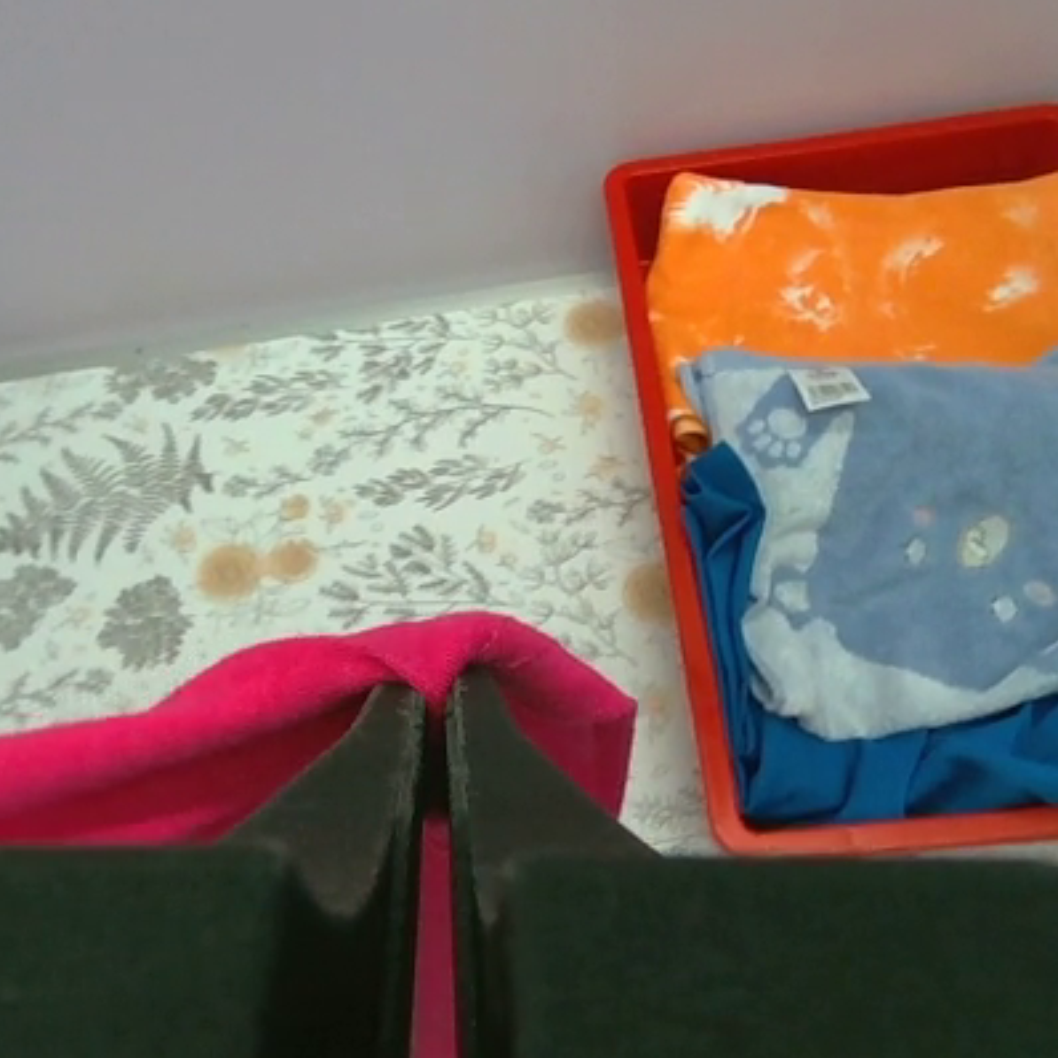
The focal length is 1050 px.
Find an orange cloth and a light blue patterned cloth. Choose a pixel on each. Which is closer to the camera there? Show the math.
Orange cloth: pixel (974, 272), depth ≈ 61.8 cm
Light blue patterned cloth: pixel (987, 538), depth ≈ 53.5 cm
Depths: 53.5 < 61.8
Closer to the camera: light blue patterned cloth
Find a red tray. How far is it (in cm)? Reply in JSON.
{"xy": [1040, 139], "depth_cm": 63.5}
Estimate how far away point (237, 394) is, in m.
0.718
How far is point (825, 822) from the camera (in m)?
0.484
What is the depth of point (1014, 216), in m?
0.617
